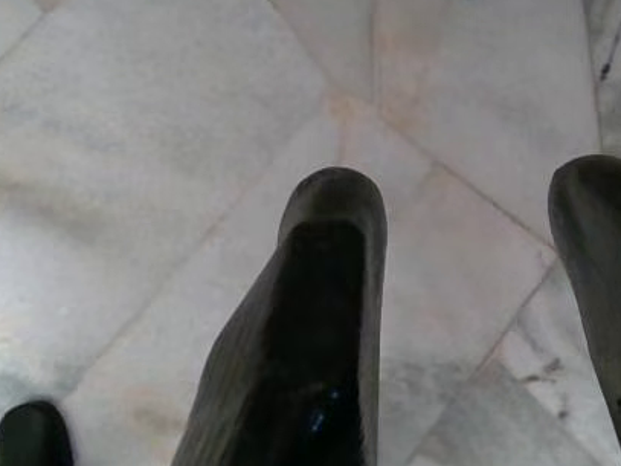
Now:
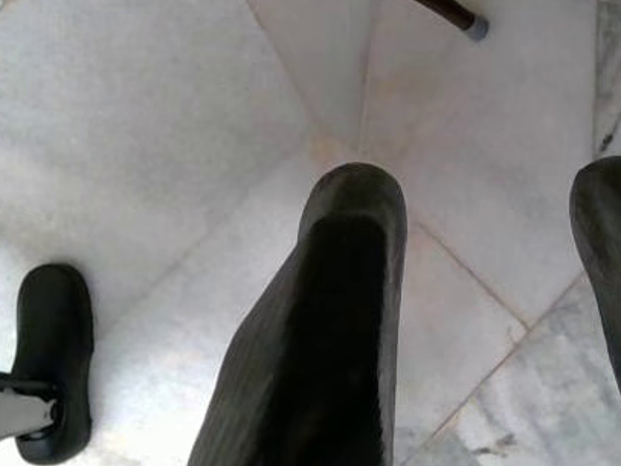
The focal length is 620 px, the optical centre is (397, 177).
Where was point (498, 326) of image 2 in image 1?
[528, 252]
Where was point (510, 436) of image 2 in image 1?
[556, 361]
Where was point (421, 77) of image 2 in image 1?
[424, 33]
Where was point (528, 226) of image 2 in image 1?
[543, 155]
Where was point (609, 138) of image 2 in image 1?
[607, 67]
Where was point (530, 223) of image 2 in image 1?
[544, 152]
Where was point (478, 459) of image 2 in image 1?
[527, 387]
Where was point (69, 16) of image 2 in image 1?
[101, 17]
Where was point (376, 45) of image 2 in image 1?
[379, 10]
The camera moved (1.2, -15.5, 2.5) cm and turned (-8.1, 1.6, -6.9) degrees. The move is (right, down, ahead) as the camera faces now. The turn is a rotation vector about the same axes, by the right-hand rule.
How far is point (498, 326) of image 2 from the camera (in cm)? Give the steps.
Same point in image 1: (528, 252)
Lens distortion: small
Corrected for the turn = (528, 252) rotated by (8.1, -1.6, 6.9) degrees = (504, 178)
Shift in y = 178 - 326 = -148 px
Pixels from centre = 178 - 177 = 1 px
Depth = (focal length * move down - pixels from centre * move ahead) / shift = (620 * (-15.5) - 1 * 2.5) / (-148) = (-9610 - 2.5) / (-148) = -9612.5 / (-148) = 64.9 cm
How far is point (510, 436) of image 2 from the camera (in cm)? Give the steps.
Same point in image 1: (556, 361)
Lens distortion: small
Corrected for the turn = (556, 361) rotated by (8.1, -1.6, 6.9) degrees = (516, 284)
Shift in y = 284 - 436 = -152 px
Pixels from centre = 284 - 177 = 107 px
Depth = (focal length * move down - pixels from centre * move ahead) / shift = (620 * (-15.5) - 107 * 2.5) / (-152) = (-9610 - 267.5) / (-152) = -9877.5 / (-152) = 65.0 cm
